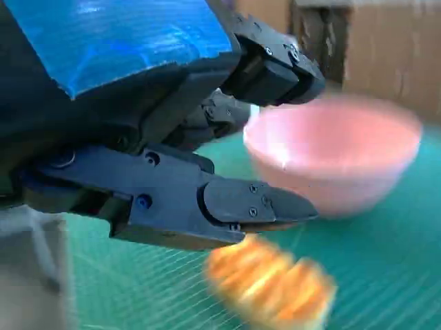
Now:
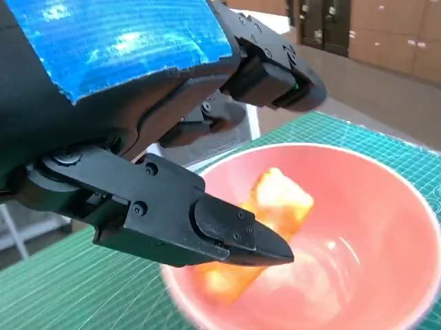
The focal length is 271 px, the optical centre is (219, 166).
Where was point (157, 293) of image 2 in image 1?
hidden
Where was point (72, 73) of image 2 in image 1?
moved
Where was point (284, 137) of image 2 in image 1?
hidden
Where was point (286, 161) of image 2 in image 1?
[310, 117]
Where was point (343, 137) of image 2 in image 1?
hidden
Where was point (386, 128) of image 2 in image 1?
hidden
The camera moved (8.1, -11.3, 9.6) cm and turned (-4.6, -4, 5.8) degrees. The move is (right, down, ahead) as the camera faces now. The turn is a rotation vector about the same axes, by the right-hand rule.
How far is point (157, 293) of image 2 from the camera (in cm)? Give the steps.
Same point in image 1: hidden, so can't triangulate
Depth by eye: about 28.0 cm
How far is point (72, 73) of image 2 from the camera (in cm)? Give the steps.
Same point in image 1: it moved, so can't triangulate
Depth by eye: about 5.4 cm
